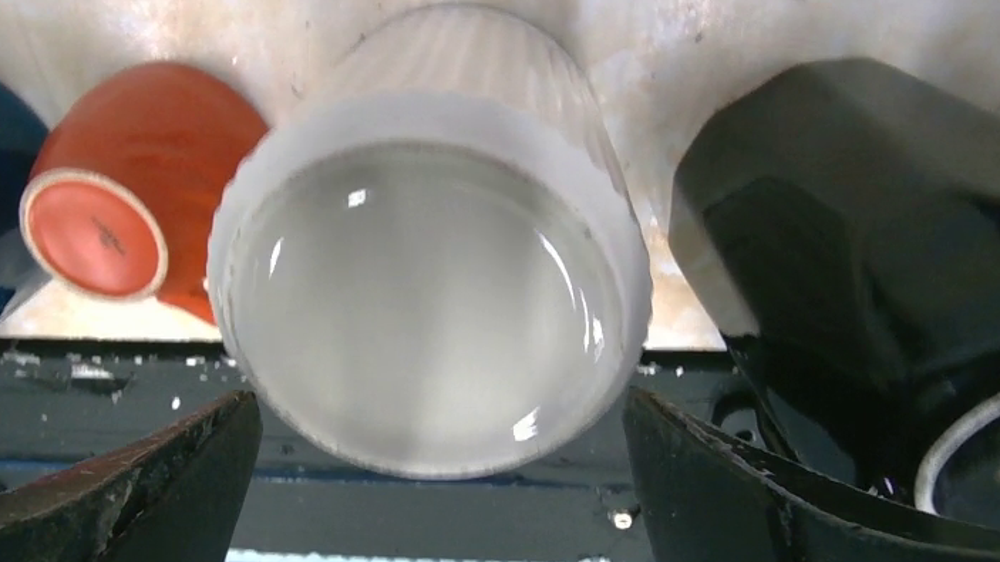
Prompt: When shrinking the frame from the right edge only, which survives the crop longest, the upside-down white ribbed ceramic mug at (430, 310) or the small orange cup at (124, 204)?
Response: The small orange cup

Prompt: Before grasping, the arm should get the small orange cup at (124, 204) into the image centre. Should the camera yaw left or right?
Response: Left

